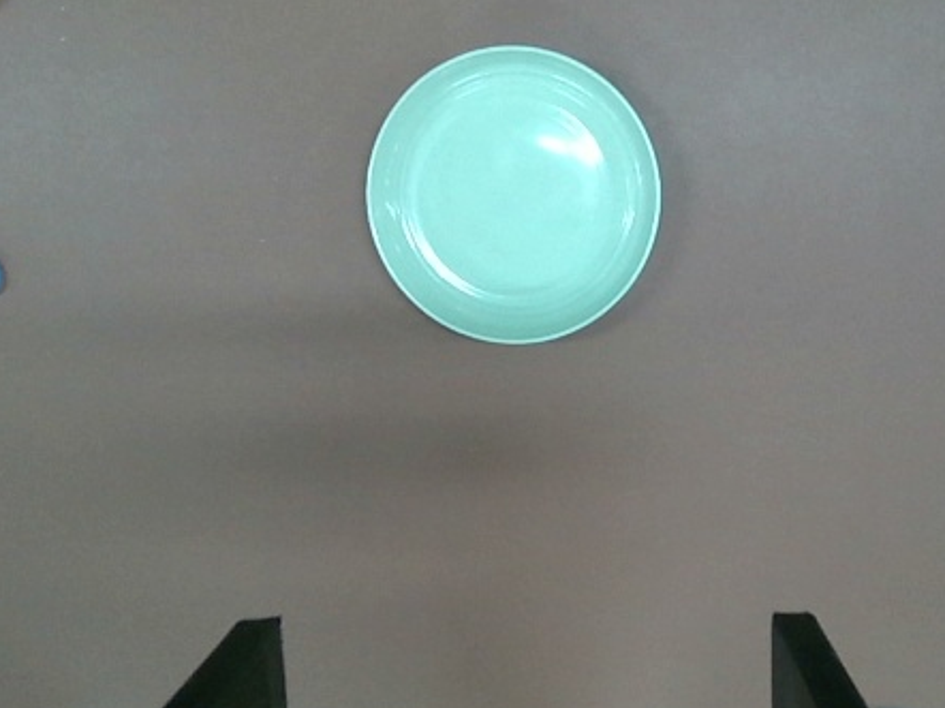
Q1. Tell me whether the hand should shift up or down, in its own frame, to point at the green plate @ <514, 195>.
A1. up

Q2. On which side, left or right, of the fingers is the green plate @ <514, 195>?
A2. left

